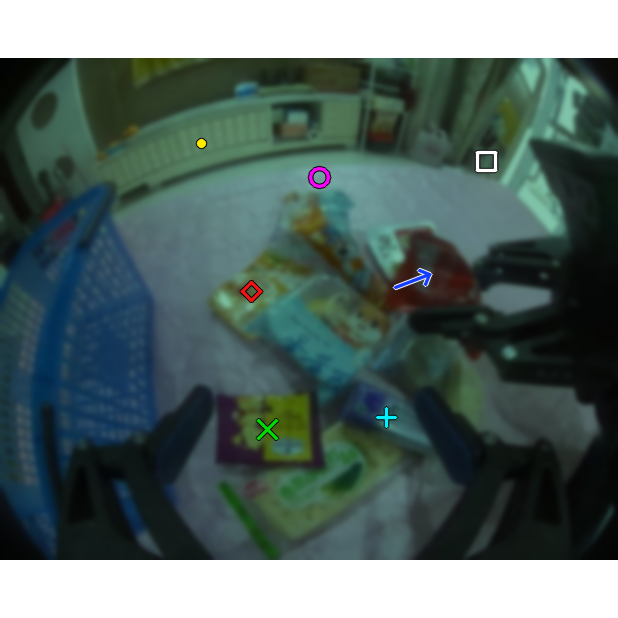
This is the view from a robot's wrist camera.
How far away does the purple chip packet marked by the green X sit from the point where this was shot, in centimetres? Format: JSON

{"estimate_cm": 14.3}

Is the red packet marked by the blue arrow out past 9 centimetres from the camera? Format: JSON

{"estimate": true}

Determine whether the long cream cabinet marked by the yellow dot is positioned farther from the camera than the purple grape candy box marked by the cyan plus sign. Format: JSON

{"estimate": true}

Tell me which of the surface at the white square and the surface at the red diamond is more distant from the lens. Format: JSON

{"estimate": "surface at the white square"}

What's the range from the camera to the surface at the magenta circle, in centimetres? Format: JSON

{"estimate_cm": 31.4}

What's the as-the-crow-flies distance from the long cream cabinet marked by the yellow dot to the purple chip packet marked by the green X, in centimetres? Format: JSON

{"estimate_cm": 147.6}

